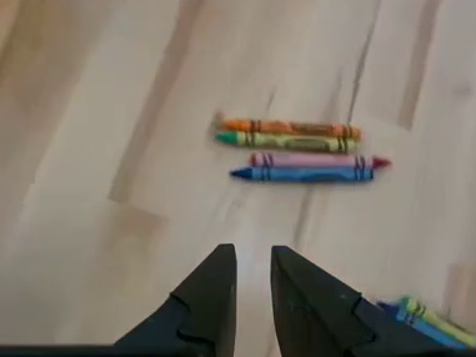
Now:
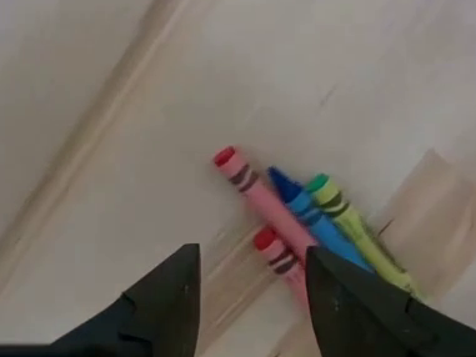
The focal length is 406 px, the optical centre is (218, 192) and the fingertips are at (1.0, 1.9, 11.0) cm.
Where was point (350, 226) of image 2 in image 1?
[431, 318]
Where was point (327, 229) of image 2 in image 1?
[421, 324]
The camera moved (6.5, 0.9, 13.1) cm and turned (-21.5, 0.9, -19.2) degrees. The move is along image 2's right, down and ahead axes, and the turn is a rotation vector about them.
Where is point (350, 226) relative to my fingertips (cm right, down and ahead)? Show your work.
Match in image 1: (431, 318)
Lens distortion: small
With the camera's turn undone = (431, 318) rotated by (21.5, -0.9, 19.2) degrees = (384, 221)
Disparity in x = 384 - 350 = 34 px
Pixels from centre = 384 - 218 = 166 px
Depth = (focal length * move right - pixels from centre * move ahead) / disparity = (406 * 6.5 - 166 * 13.1) / 34 = (2639 - 2174.6) / 34 = 464.4 / 34 = 13.7 cm
Right of the camera = (x - centre x) * depth / focal length = (350 - 218) * 13.7 / 406 = 4.5 cm
Down from the camera = (y - centre y) * depth / focal length = (226 - 192) * 13.7 / 406 = 1.1 cm
From the fingertips = (right, down, depth) - fingertips = (4.5, 1.1, 13.7) - (1.0, 1.9, 11.0) = (3.5, -0.8, 2.7) cm
Between the fingers? no
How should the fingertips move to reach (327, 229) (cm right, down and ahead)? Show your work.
Match in image 1: (421, 324)
Lens distortion: small
With the camera's turn undone = (421, 324) rotated by (21.5, -0.9, 19.2) degrees = (373, 223)
Disparity in x = 373 - 327 = 46 px
Pixels from centre = 373 - 218 = 155 px
Depth = (focal length * move right - pixels from centre * move ahead) / disparity = (406 * 6.5 - 155 * 13.1) / 46 = (2639 - 2030.5) / 46 = 608.5 / 46 = 13.2 cm
Right of the camera = (x - centre x) * depth / focal length = (327 - 218) * 13.2 / 406 = 3.5 cm
Down from the camera = (y - centre y) * depth / focal length = (229 - 192) * 13.2 / 406 = 1.2 cm
From the fingertips = (right, down, depth) - fingertips = (3.5, 1.2, 13.2) - (1.0, 1.9, 11.0) = (2.5, -0.7, 2.2) cm
Between the fingers? no
